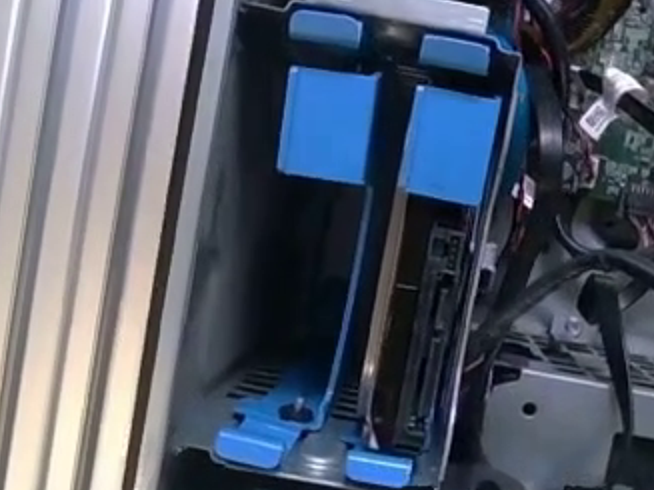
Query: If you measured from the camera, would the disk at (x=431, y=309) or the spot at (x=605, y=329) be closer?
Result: The disk at (x=431, y=309).
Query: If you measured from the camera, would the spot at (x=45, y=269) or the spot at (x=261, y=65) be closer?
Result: The spot at (x=261, y=65).
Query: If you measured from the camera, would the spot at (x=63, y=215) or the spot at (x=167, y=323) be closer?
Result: The spot at (x=167, y=323).
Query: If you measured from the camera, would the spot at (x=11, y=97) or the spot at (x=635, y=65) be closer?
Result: The spot at (x=635, y=65).
